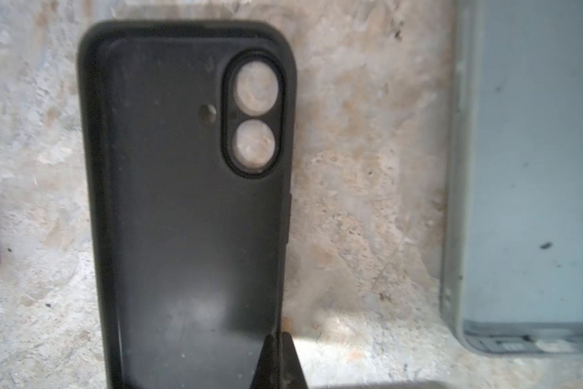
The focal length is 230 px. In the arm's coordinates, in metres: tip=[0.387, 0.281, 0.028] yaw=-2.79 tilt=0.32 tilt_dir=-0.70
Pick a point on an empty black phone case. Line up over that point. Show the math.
Empty black phone case: at (188, 210)
Where the gripper would land: (273, 334)
Error right in the picture: about -0.036 m
Error up in the picture: about 0.053 m
Picture right, in the arm's axes = (cos(yaw), sin(yaw)) = (cos(-2.79), sin(-2.79)) = (-0.939, -0.344)
Picture up, in the arm's axes = (-sin(yaw), cos(yaw)) = (0.344, -0.939)
Move = error right * picture right + error up * picture up = -0.036 * (-0.939, -0.344) + 0.053 * (0.344, -0.939) = (0.052, -0.037) m
Target = tip + move = (0.387, 0.281) + (0.052, -0.037) = (0.439, 0.244) m
Length of the move = sqrt(0.052^2 + (-0.037)^2) = 0.064 m
Lined up to begin with (within 0.02 m)? 0.064 >= 0.02, so no
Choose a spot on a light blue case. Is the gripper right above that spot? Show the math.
Light blue case: at (539, 175)
Where the gripper would land: (273, 334)
Error right in the picture: about 0.090 m
Error up in the picture: about 0.067 m
Picture right, in the arm's axes = (cos(yaw), sin(yaw)) = (cos(-2.79), sin(-2.79)) = (-0.939, -0.344)
Picture up, in the arm's axes = (-sin(yaw), cos(yaw)) = (0.344, -0.939)
Move = error right * picture right + error up * picture up = 0.090 * (-0.939, -0.344) + 0.067 * (0.344, -0.939) = (-0.061, -0.094) m
Target = tip + move = (0.387, 0.281) + (-0.061, -0.094) = (0.326, 0.187) m
Length of the move = sqrt((-0.061)^2 + (-0.094)^2) = 0.112 m
Lined up (within 0.02 m)? 0.112 >= 0.02, so no
